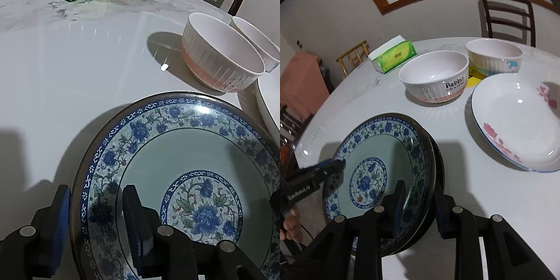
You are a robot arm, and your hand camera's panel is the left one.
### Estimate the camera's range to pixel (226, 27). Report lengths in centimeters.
About 25.6 cm.

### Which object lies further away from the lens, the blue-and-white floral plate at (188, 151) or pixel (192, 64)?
Pixel (192, 64).

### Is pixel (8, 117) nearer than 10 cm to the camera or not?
Nope.

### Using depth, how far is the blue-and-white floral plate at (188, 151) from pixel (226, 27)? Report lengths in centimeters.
About 21.2 cm.

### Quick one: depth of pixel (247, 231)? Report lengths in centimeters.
About 15.6 cm.

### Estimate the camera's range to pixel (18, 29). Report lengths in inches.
About 8.1 in.

